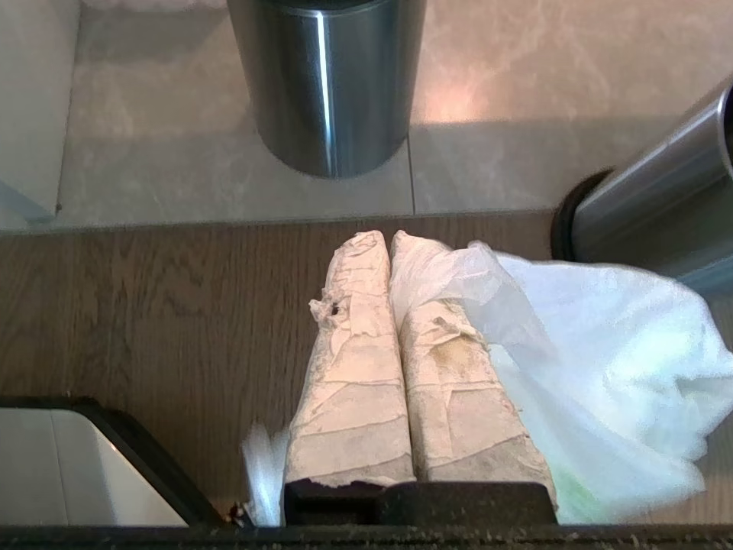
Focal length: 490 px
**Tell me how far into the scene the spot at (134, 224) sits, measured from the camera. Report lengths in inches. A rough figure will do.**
27

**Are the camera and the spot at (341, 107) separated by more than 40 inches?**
No

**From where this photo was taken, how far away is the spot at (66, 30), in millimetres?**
740

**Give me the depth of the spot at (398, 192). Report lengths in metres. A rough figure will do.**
0.72

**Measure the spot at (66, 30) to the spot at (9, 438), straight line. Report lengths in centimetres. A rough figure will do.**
65

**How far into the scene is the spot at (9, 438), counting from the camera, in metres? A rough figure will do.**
0.39

